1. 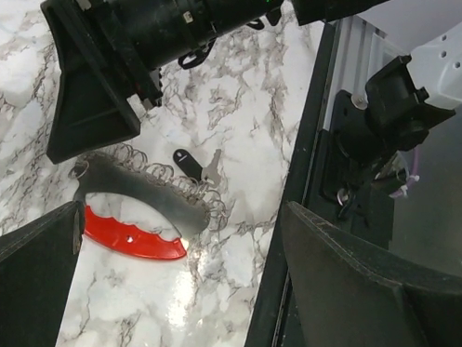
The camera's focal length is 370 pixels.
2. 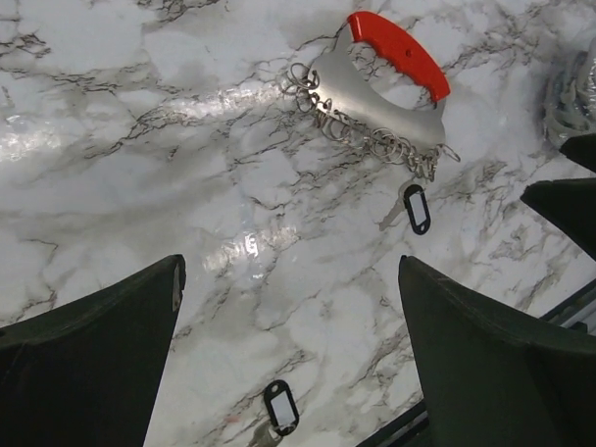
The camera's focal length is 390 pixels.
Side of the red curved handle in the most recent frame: right.
